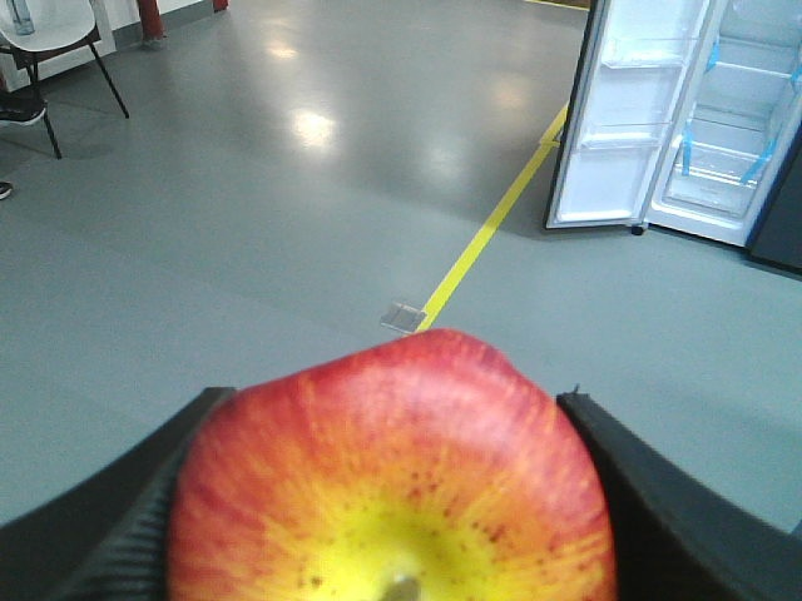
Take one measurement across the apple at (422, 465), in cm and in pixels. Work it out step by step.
True size ≈ 6.0 cm
Opposite edges: (183, 465), (593, 465)
Size in the image = 593 - 183 = 410 px
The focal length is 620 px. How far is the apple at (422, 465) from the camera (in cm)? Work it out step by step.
Distance = focal length · true size / size in the image = 620 · 6.0 / 410 = 9.1 cm
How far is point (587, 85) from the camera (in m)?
1.893
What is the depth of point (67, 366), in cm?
172.3
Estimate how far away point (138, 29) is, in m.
3.590
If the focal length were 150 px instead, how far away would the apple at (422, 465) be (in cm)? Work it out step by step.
Distance = focal length · true size / size in the image = 150 · 6.0 / 410 = 2.2 cm
